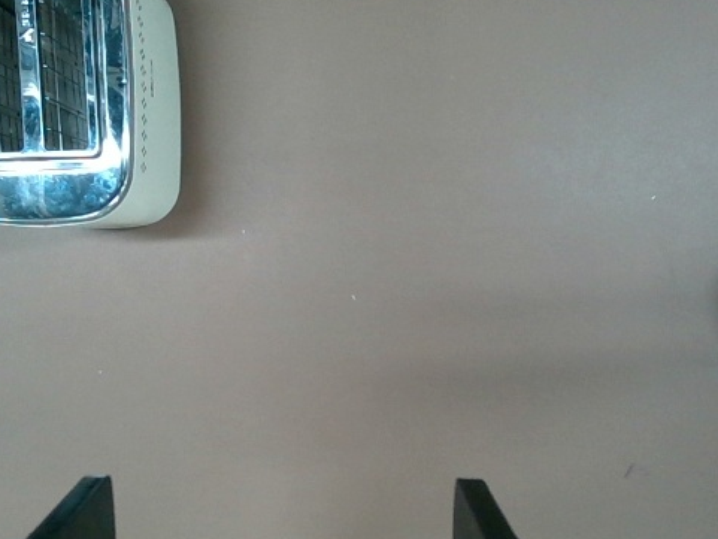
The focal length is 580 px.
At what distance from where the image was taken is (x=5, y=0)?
0.47 m

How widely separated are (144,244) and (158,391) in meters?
0.17

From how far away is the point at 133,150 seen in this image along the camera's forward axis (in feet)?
1.49

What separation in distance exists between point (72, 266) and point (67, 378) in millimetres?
128

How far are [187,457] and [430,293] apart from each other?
33.4cm

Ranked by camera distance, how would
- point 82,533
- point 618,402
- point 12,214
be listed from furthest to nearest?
point 618,402 → point 12,214 → point 82,533

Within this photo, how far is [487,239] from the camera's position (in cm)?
64.5

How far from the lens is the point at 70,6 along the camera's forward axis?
1.537ft

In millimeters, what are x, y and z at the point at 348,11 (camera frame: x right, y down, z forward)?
(-12, -273, 622)

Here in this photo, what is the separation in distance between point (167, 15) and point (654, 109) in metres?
0.52

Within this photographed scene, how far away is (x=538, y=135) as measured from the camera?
2.103 ft

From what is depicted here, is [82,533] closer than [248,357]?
Yes

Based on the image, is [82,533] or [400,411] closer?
[82,533]

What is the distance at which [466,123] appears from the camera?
0.64 m

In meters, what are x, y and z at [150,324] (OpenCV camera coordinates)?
(-0.234, 0.062, 0.631)

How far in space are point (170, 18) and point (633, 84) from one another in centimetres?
48.8

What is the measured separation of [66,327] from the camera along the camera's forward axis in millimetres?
626

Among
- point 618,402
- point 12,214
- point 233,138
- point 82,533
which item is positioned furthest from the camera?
point 618,402

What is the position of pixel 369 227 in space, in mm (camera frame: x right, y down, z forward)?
(10, -45, 637)

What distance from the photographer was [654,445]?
2.201 ft

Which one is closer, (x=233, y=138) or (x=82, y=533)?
(x=82, y=533)

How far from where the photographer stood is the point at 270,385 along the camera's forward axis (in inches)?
25.29

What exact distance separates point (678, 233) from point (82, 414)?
69.5cm
